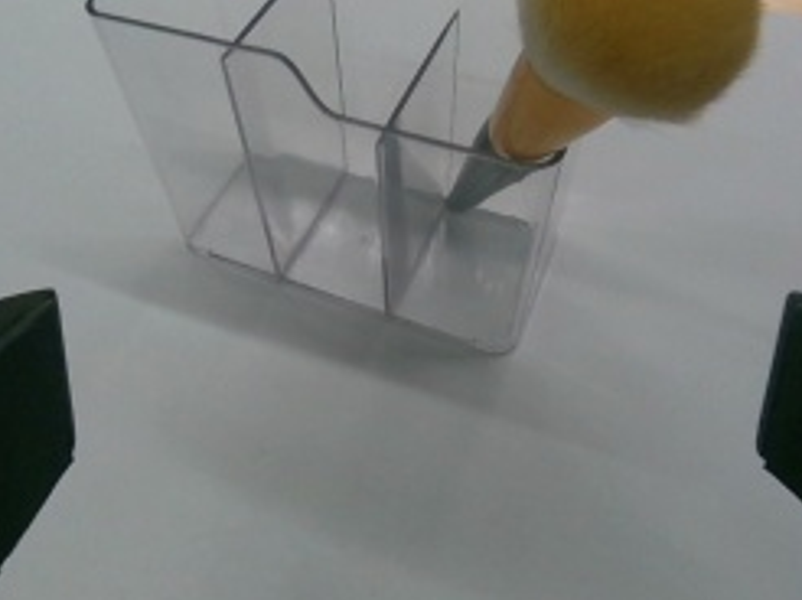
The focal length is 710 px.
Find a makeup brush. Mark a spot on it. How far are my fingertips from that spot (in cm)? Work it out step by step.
Where the fingertips would meet: at (400, 324), depth ~ 11.2 cm
Makeup brush: at (640, 4), depth ~ 8.8 cm
Ahead = object depth - fingertip depth = 8.8 - 11.2 = -2.4 cm
Right of the fingertips ~ 2.8 cm
Down from the fingertips ~ -4.1 cm
Straight-line distance = sqrt(ahead**2 + right**2 + down**2) = sqrt((-2.4)**2 + 2.8**2 + (-4.1)**2) = 5.5 cm
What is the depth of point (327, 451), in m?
0.216
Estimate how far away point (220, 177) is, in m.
0.216
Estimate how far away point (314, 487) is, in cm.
21.0
